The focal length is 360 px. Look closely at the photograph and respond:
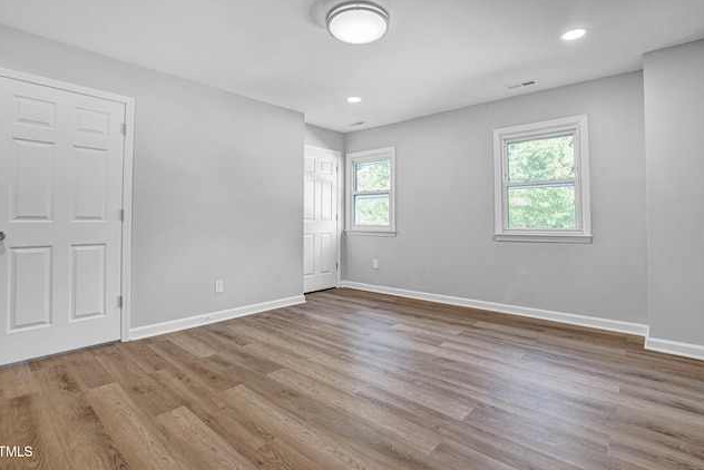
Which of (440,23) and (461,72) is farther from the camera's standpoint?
(461,72)

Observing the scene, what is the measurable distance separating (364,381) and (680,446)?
164cm

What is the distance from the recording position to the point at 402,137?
17.1 ft

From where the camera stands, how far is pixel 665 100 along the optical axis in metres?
2.97

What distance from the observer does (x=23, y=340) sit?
107 inches

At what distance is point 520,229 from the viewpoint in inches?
163

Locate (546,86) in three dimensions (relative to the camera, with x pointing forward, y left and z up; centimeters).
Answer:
(384, -210, 160)

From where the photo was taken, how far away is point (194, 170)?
366cm

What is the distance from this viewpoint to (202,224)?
3734 mm

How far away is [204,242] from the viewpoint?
12.3 ft

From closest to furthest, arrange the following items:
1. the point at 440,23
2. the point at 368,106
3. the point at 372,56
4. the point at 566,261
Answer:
the point at 440,23, the point at 372,56, the point at 566,261, the point at 368,106

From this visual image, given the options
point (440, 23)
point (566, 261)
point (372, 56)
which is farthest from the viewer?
point (566, 261)

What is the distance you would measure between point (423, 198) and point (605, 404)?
10.8 ft

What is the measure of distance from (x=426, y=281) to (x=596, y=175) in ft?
7.69

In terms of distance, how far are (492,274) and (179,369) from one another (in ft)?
11.5

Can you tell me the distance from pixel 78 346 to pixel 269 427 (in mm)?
2160

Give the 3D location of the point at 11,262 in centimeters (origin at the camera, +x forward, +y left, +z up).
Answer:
(266, 254, -20)

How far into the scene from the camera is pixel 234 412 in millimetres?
1990

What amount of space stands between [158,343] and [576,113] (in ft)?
15.4

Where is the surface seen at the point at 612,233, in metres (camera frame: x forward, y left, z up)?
(3.58, -2.61, 0.02)

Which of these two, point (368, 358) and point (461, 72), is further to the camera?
point (461, 72)

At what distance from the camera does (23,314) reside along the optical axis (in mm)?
2709

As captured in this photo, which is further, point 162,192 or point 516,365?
point 162,192
